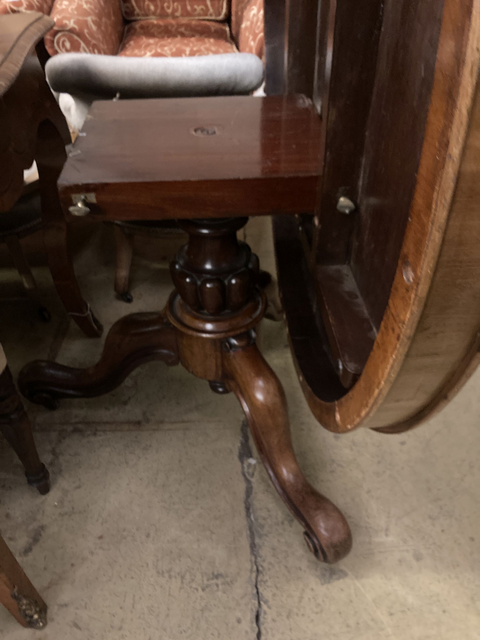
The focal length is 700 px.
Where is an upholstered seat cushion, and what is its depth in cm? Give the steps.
Position in the image: (154, 76)
Endpoints: (47, 76), (262, 74)
Size in pixels = √((262 − 47)² + (76 − 74)²) = 215 px
Actual size ≈ 49.5 cm
Depth = focal length × actual size / size in pixels = 700 × 49.5 / 215 = 161.2 cm
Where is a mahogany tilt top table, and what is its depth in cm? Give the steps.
Position in the image: (211, 265)
Endpoints: (170, 102), (317, 556)
Size in pixels = √((317 − 170)² + (556 − 102)²) = 477 px
Actual size ≈ 82.0 cm
Depth = focal length × actual size / size in pixels = 700 × 82.0 / 477 = 120.3 cm
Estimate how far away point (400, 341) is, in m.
0.860
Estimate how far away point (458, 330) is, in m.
0.854
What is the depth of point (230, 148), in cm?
107.7
